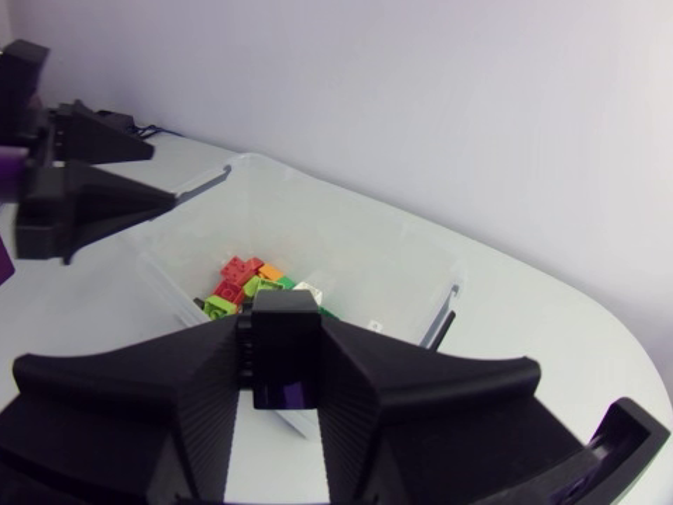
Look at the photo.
depth at the spot at pixel 436,46: 398 millimetres
the spot at pixel 243,234 distance from viewpoint: 406 millimetres
the spot at pixel 431,24 depth value: 375 millimetres
